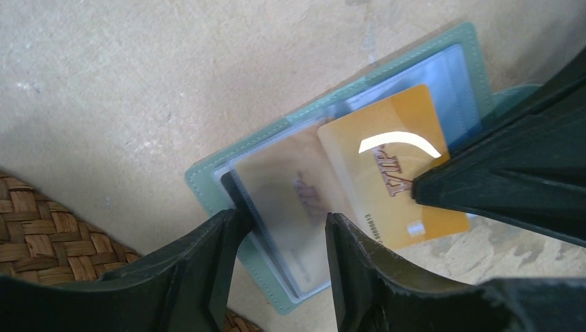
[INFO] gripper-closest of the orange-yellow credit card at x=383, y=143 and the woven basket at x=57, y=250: orange-yellow credit card
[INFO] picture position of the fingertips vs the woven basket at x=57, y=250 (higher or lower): higher
